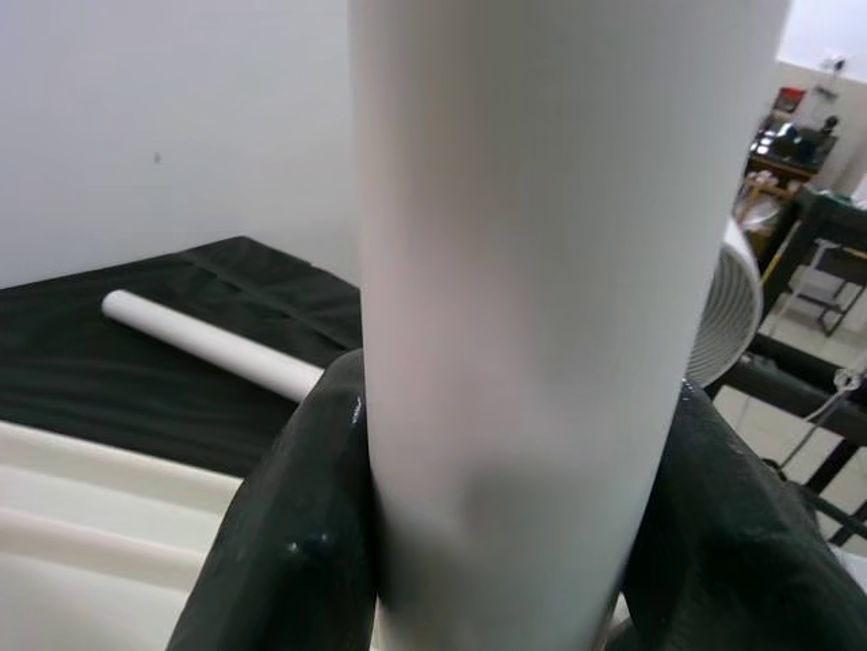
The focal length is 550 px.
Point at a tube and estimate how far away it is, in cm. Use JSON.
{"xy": [230, 346], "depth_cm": 49.2}
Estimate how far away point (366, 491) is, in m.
0.062
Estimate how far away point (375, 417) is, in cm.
6.0
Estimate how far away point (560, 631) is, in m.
0.064
